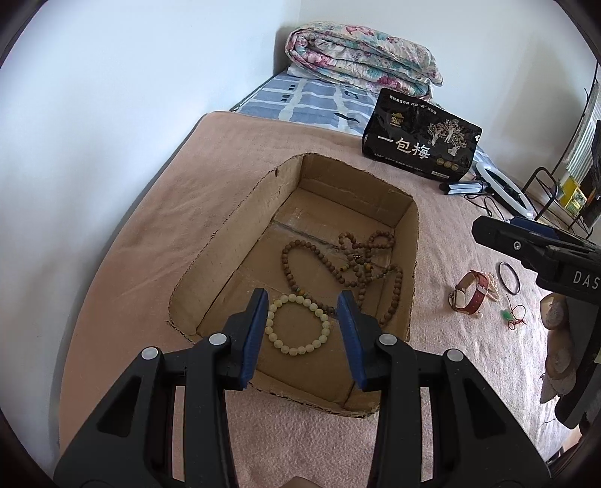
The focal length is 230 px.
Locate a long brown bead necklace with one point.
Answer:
(349, 263)

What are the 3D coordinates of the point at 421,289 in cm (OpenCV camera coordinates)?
(15.2, 6.6, 26.0)

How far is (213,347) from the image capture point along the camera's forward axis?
7.2 centimetres

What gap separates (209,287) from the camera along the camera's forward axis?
0.647ft

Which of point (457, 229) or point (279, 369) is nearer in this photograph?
point (279, 369)

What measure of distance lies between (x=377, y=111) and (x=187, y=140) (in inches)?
14.13

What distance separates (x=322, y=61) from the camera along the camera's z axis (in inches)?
31.01

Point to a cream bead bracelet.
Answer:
(297, 325)

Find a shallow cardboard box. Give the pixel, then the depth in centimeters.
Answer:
(233,225), 21.2 centimeters

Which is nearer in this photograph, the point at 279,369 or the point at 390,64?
the point at 279,369

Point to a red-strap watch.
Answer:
(470,297)

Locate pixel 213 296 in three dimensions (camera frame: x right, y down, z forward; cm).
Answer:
(-8.4, 5.7, 20.5)

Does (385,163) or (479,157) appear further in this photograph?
(479,157)

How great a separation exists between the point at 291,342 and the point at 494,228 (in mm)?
187

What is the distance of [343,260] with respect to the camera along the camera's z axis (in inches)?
10.36

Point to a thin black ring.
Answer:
(509, 278)

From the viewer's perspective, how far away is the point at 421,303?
246 millimetres

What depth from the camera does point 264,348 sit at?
19.0 cm

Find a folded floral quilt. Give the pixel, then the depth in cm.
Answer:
[361,56], 76.9 cm

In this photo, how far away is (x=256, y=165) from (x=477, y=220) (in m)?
0.32

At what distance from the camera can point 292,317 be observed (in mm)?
212

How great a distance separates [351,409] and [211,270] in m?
0.17

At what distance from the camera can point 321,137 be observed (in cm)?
44.9
